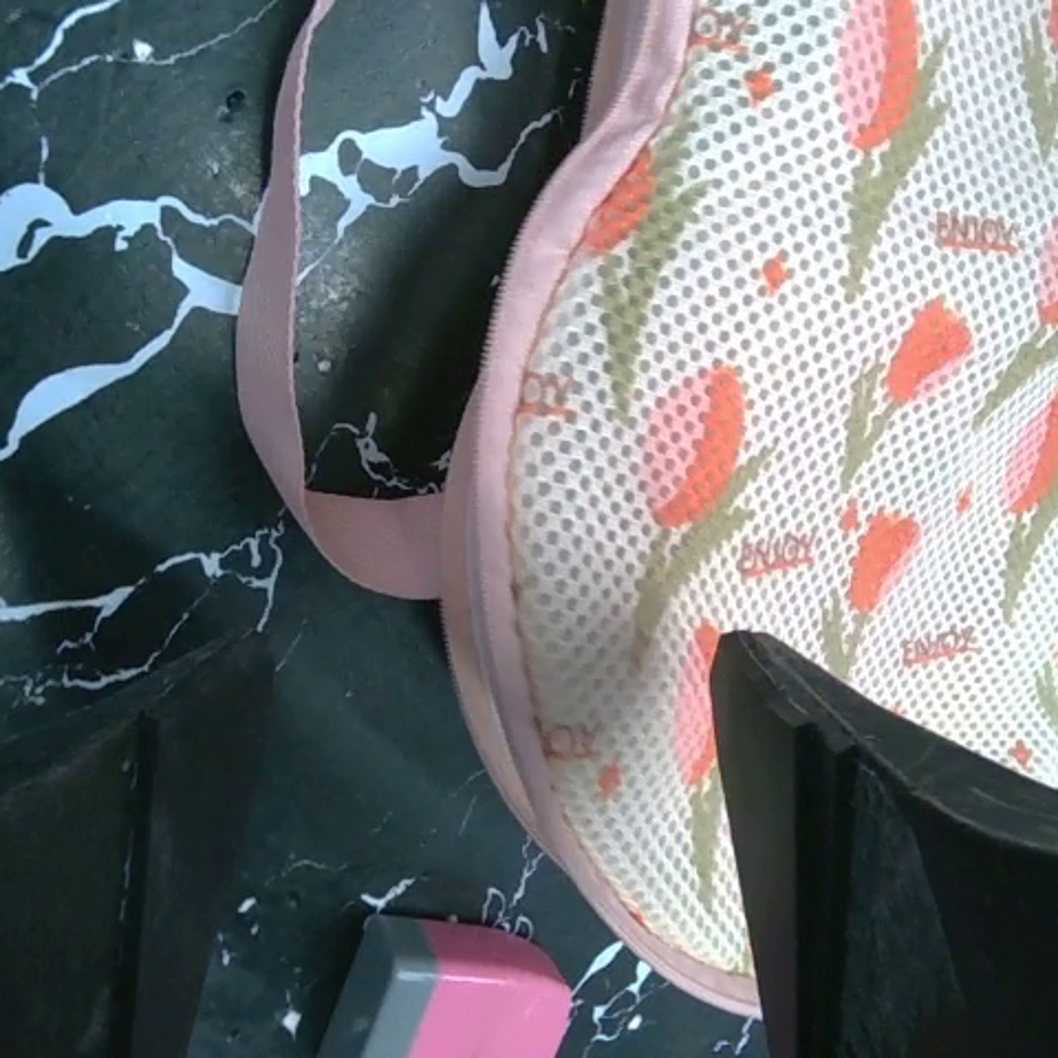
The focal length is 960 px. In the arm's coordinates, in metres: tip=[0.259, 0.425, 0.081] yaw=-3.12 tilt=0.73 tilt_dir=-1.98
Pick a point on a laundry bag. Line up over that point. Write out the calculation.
Laundry bag: pixel (895, 203)
Where the gripper would land: (490, 649)
Offset right in the picture ~ 0.085 m
Offset up in the picture ~ 0.071 m
Picture right, in the arm's axes = (cos(yaw), sin(yaw)) = (cos(-3.12), sin(-3.12)) = (-1.000, -0.022)
Picture up, in the arm's axes = (-sin(yaw), cos(yaw)) = (0.022, -1.000)
Move = offset right * picture right + offset up * picture up = 0.085 * (-1.000, -0.022) + 0.071 * (0.022, -1.000) = (-0.083, -0.073) m
New position = tip + move = (0.259, 0.425) + (-0.083, -0.073) = (0.176, 0.352) m
Length of the move = sqrt((-0.083)**2 + (-0.073)**2) = 0.111 m
Lined up before moving (within 0.02 m)? 0.111 >= 0.02, so no
